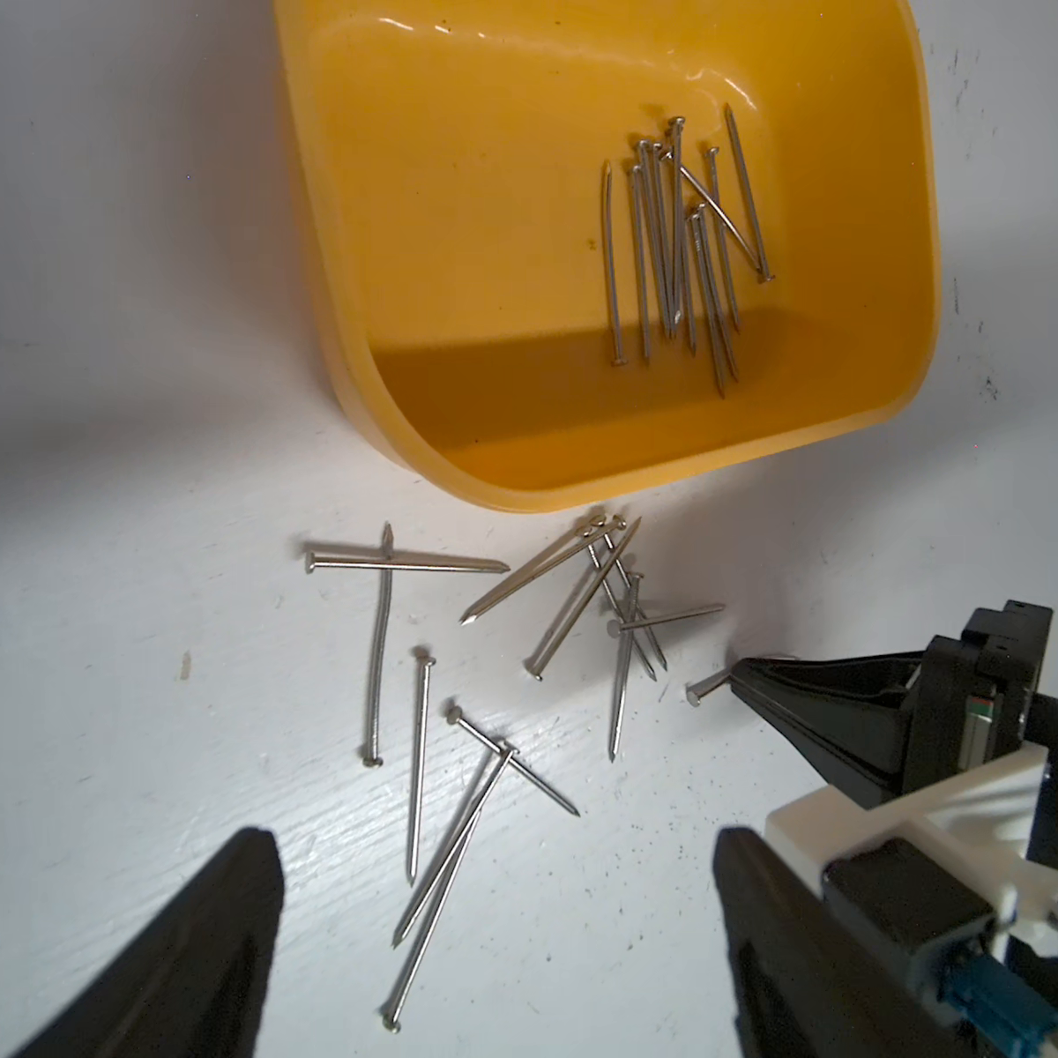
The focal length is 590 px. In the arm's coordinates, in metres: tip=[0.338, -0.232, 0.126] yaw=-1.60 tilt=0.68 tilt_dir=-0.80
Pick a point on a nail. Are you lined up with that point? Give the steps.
Nail: pixel (456, 718)
Spot straight below the gripper: (333, 683)
Error right in the image ≈ 0.042 m
Error up in the image ≈ -0.016 m
Image right, in the arm's axes = (cos(yaw), sin(yaw)) = (cos(-1.60), sin(-1.60)) = (-0.029, -1.000)
Image up, in the arm's axes = (-sin(yaw), cos(yaw)) = (1.000, -0.029)
Move = error right × image right + error up × image up = 0.042 × (-0.029, -1.000) + (-0.016) × (1.000, -0.029) = (-0.017, -0.042) m
New position = tip + move = (0.338, -0.232) + (-0.017, -0.042) = (0.321, -0.274) m
Length of the move = √((-0.017)² + (-0.042)²) = 0.045 m
Lined up (within 0.02 m)? 0.045 ≥ 0.02, so no
